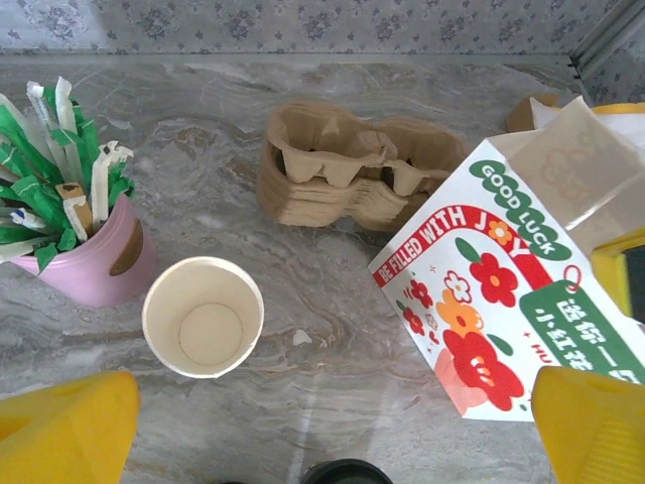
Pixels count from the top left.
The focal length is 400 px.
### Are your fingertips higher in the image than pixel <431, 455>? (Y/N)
Y

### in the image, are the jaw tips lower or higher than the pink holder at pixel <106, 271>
lower

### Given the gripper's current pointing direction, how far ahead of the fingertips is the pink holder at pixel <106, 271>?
9.2 inches

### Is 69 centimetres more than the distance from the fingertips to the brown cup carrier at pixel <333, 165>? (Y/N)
Y

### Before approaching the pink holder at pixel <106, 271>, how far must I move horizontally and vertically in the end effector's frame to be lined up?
7.9 inches to the left, then 4.0 inches down

